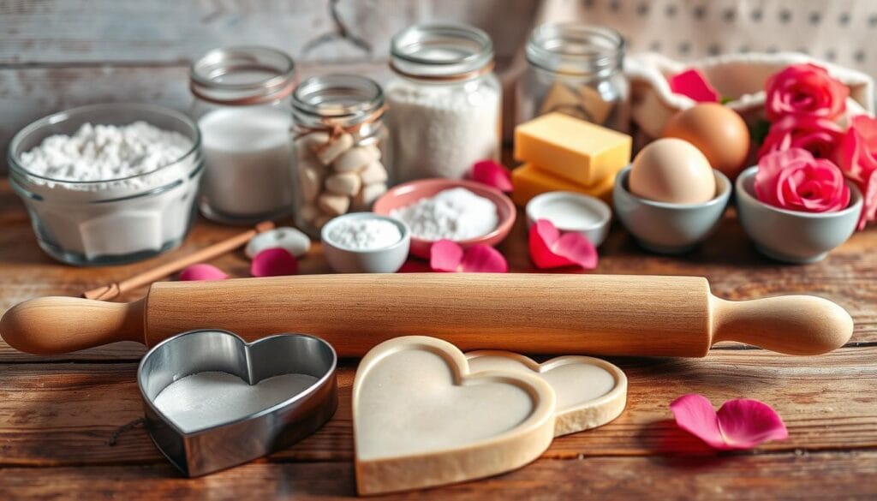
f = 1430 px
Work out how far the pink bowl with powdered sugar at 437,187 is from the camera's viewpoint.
Roughly 903 millimeters
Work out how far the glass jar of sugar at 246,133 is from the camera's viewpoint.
Roughly 903 millimeters
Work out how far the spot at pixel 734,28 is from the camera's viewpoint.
Roughly 963 millimeters
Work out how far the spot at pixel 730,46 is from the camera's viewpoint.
Roughly 969 millimeters
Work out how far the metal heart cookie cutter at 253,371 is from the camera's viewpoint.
Roughly 722 millimeters
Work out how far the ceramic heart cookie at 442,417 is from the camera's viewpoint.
Roughly 684 millimeters
